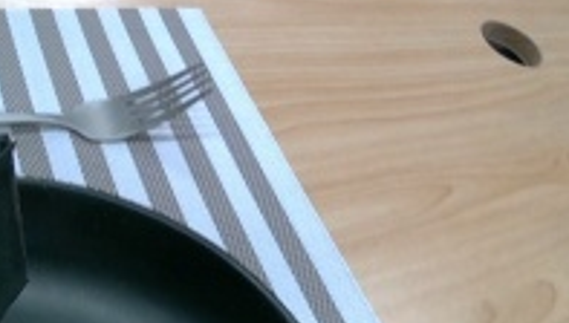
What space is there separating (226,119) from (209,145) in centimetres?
2.0

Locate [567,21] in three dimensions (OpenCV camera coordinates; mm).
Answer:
(230, -114, 508)

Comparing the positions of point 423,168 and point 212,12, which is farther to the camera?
point 212,12

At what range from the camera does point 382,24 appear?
40.9 centimetres

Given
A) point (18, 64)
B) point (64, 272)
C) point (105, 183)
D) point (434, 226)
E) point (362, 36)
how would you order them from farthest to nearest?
point (362, 36) > point (434, 226) > point (18, 64) > point (105, 183) > point (64, 272)

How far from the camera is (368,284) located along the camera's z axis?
0.267 m

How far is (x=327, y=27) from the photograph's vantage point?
15.10 inches

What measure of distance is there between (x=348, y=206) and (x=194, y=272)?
3.90 inches

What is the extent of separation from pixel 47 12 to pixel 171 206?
0.415 ft

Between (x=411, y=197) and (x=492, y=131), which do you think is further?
(x=492, y=131)

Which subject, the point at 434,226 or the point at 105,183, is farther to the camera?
the point at 434,226

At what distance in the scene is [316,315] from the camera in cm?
24.9

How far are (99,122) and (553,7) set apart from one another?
0.407m

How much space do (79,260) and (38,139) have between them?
0.230 ft

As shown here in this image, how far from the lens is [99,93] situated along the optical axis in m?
0.283

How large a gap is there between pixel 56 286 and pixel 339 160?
0.152m

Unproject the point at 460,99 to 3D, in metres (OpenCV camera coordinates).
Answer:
(0.107, -0.038, 0.383)

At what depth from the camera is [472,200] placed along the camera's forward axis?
0.325 m

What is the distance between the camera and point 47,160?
25.1 cm

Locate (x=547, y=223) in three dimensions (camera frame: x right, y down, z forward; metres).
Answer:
(0.137, 0.032, 0.334)

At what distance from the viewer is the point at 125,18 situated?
32.3cm

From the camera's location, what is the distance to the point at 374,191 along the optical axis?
30.5 cm

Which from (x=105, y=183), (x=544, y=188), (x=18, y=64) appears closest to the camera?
(x=105, y=183)
